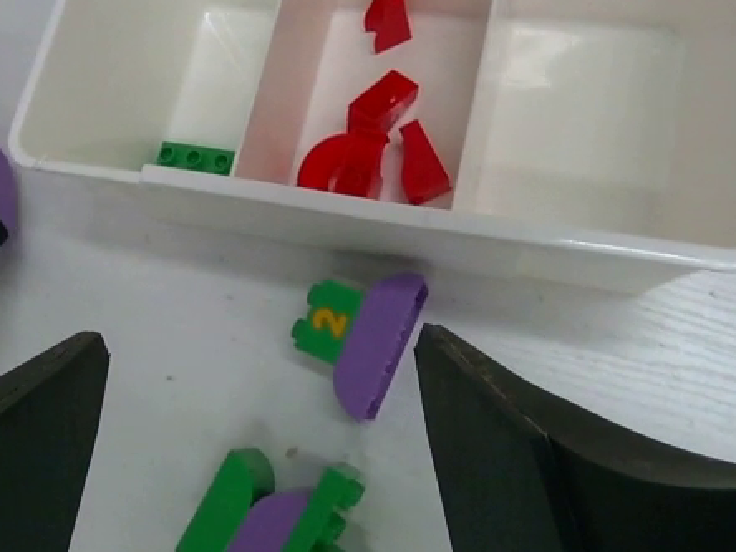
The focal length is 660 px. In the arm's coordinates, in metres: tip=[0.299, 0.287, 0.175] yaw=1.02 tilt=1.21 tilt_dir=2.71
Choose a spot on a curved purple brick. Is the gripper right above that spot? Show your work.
Curved purple brick: at (377, 337)
Going straight down, the gripper lands at: (363, 397)
Offset right in the image ~ 0.007 m
Offset up in the image ~ 0.023 m
Image right, in the arm's axes = (cos(yaw), sin(yaw)) = (cos(1.02), sin(1.02)) = (0.523, 0.852)
Image up, in the arm's axes = (-sin(yaw), cos(yaw)) = (-0.852, 0.523)
Move = offset right * image right + offset up * image up = 0.007 * (0.523, 0.852) + 0.023 * (-0.852, 0.523) = (-0.016, 0.018) m
Target = tip + move = (0.299, 0.287) + (-0.016, 0.018) = (0.283, 0.305) m
Distance to move = sqrt((-0.016)**2 + 0.018**2) = 0.024 m
Lined up (within 0.02 m)? 0.024 >= 0.02, so no
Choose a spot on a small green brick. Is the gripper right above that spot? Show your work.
Small green brick: at (193, 154)
Going straight down, the gripper lands at: (363, 397)
Offset right in the image ~ -0.081 m
Offset up in the image ~ 0.123 m
Image right, in the arm's axes = (cos(yaw), sin(yaw)) = (cos(1.02), sin(1.02)) = (0.523, 0.852)
Image up, in the arm's axes = (-sin(yaw), cos(yaw)) = (-0.852, 0.523)
Move = offset right * image right + offset up * image up = -0.081 * (0.523, 0.852) + 0.123 * (-0.852, 0.523) = (-0.147, -0.005) m
Target = tip + move = (0.299, 0.287) + (-0.147, -0.005) = (0.152, 0.282) m
Distance to move = sqrt((-0.147)**2 + (-0.005)**2) = 0.147 m
Lined up (within 0.02 m)? 0.147 >= 0.02, so no
